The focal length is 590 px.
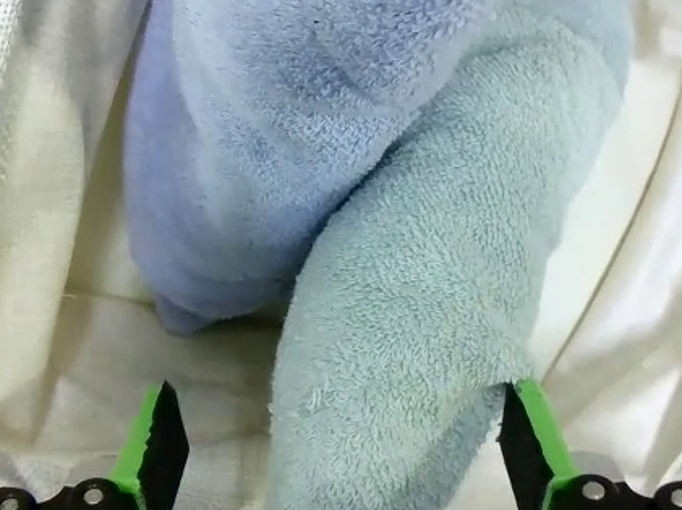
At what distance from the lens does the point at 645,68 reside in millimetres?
250

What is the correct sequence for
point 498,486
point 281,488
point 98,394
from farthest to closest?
1. point 498,486
2. point 98,394
3. point 281,488

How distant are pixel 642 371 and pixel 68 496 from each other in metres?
0.258

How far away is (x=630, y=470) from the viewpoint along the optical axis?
9.43 inches

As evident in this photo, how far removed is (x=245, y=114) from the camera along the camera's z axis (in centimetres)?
13.4

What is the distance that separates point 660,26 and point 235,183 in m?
0.179

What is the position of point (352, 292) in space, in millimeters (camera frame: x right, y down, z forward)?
(3, 9, 137)

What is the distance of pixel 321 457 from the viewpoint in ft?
0.401

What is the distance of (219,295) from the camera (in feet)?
0.672

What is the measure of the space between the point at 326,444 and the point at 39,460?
88 millimetres

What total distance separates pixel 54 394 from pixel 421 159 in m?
0.134

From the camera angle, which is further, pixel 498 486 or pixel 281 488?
pixel 498 486

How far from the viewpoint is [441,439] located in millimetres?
127

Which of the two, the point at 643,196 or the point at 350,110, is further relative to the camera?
the point at 643,196

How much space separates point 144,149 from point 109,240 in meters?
0.085

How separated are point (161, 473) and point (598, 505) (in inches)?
3.63

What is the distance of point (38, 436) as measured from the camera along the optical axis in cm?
15.3

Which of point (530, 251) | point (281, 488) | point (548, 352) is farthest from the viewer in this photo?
point (548, 352)

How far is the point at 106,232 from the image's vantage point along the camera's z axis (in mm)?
239

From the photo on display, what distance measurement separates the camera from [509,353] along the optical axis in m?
0.139

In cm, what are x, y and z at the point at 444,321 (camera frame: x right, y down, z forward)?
(2.4, 1.5, 13.3)

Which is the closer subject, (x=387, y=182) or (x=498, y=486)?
(x=387, y=182)

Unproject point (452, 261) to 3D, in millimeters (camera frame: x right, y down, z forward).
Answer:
(27, 2, 138)
